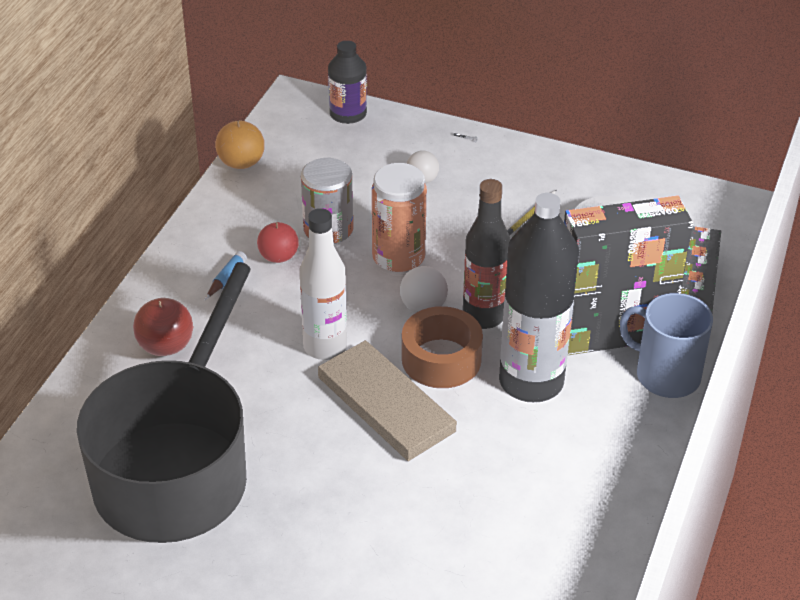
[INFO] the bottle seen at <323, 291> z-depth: 2.03 metres
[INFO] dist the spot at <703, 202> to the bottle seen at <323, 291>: 0.66 metres
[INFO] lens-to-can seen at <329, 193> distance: 2.22 metres
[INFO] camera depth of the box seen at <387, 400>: 2.04 metres
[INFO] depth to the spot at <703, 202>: 2.36 metres
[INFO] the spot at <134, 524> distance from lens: 1.88 metres
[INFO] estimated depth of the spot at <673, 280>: 2.07 metres
